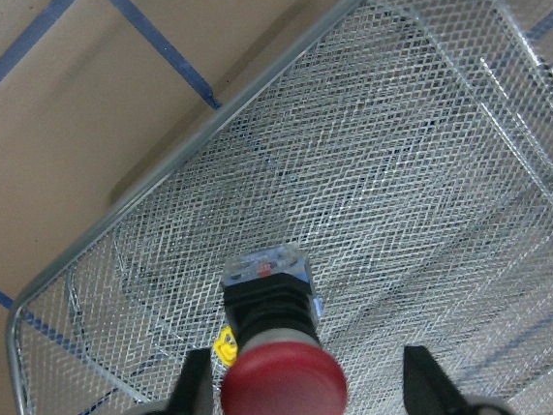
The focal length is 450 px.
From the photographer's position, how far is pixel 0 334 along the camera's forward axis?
379 mm

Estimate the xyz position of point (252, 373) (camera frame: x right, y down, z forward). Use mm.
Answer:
(-7, 47, 127)

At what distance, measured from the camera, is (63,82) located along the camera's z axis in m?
0.309

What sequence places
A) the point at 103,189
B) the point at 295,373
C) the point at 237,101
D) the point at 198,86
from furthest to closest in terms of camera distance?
the point at 103,189 > the point at 198,86 > the point at 237,101 > the point at 295,373

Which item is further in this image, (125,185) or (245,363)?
(125,185)

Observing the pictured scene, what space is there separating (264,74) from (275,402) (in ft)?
0.368

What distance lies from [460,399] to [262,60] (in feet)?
0.844

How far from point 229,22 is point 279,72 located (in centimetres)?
16.2

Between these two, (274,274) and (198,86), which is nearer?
(274,274)

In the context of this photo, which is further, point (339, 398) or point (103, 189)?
point (103, 189)

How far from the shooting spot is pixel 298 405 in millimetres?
130

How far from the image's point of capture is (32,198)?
0.337 m

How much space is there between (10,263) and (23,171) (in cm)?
8.0

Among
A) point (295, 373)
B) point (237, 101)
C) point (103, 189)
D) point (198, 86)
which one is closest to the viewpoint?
point (295, 373)

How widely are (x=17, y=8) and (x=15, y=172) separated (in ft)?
0.373

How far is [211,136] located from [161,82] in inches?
6.33

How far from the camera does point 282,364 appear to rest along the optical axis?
12.6 cm

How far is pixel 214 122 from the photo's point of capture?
174 millimetres

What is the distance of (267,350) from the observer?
12.8 cm

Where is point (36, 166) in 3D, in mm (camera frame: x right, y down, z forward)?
(-176, -30, 328)

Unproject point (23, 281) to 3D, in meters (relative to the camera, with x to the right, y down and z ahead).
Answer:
(-0.204, 0.059, 0.362)

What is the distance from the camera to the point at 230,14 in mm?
303

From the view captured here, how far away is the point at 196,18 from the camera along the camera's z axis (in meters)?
0.302
